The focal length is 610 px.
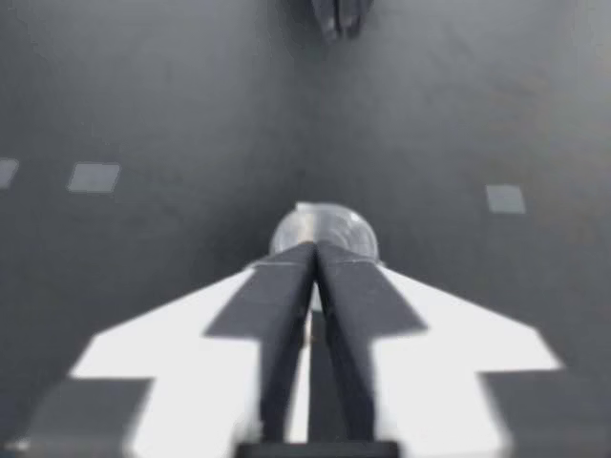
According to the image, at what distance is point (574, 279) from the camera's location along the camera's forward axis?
29.2 cm

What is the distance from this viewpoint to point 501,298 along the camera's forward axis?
28.4cm

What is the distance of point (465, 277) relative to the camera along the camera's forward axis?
11.41 inches

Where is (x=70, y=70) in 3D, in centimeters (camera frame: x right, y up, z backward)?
(-15.2, 9.3, -36.3)

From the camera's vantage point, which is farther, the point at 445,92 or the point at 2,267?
the point at 445,92

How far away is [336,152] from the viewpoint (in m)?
0.333

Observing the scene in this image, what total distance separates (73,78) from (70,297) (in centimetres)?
15.1

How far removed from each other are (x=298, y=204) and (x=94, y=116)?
13.0 centimetres

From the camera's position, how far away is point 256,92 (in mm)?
359

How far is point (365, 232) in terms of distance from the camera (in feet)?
0.811

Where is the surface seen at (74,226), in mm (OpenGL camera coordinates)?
(-121, 0, -295)

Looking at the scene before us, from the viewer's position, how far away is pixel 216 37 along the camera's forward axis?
1.272ft

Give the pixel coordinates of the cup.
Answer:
(324, 228)

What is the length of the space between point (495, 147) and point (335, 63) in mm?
112

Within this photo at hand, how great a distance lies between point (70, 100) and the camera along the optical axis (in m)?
0.347

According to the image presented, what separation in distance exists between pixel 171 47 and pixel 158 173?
10.5 cm
